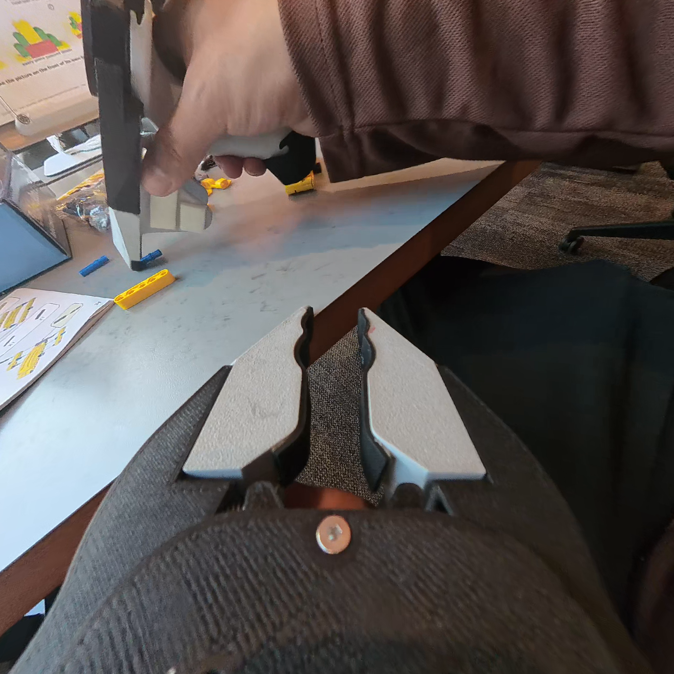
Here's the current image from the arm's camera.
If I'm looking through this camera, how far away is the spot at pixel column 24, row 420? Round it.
About 15 cm.
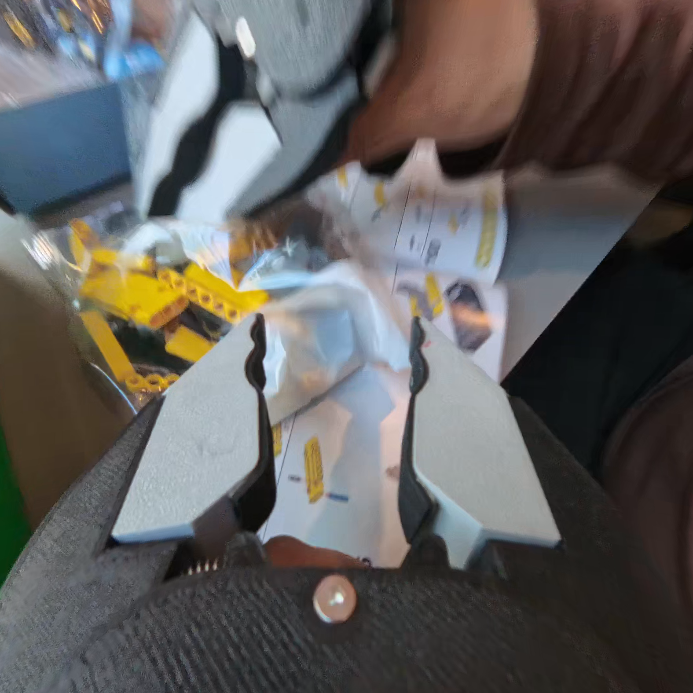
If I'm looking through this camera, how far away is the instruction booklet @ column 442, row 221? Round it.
About 24 cm.
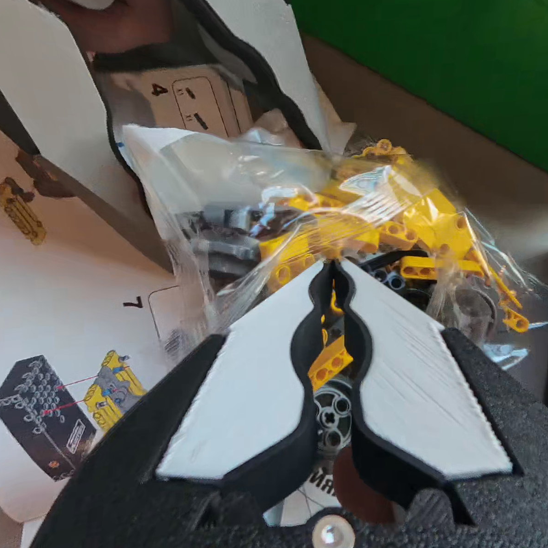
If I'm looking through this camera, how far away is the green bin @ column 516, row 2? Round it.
About 14 cm.
